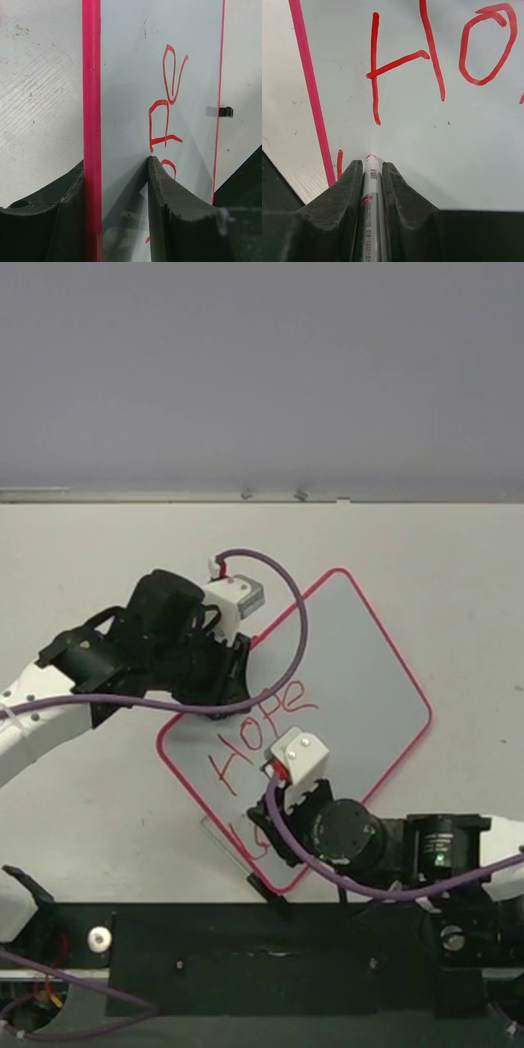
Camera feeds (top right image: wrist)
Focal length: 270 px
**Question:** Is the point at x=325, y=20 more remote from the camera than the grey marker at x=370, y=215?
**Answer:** Yep.

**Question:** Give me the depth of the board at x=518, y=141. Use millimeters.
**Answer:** 174 millimeters.

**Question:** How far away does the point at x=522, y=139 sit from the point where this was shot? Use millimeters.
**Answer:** 173 millimeters.

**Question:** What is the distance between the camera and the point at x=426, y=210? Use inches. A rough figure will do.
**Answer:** 3 inches.

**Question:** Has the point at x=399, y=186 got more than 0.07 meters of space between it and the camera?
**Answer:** Yep.

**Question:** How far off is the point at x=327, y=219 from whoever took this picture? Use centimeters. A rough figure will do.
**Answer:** 7 centimeters.

